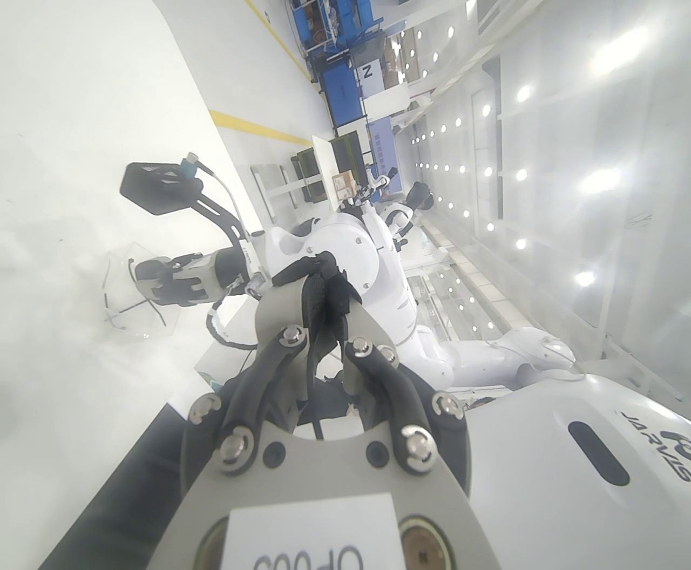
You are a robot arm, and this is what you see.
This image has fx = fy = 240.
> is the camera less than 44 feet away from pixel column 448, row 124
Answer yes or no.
Yes.
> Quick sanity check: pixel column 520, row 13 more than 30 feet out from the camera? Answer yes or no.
No.
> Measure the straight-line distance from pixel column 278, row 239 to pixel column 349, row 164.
About 9.8 feet.
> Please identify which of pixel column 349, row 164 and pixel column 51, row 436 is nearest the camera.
Pixel column 51, row 436.
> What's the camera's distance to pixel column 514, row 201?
About 15.9 feet.
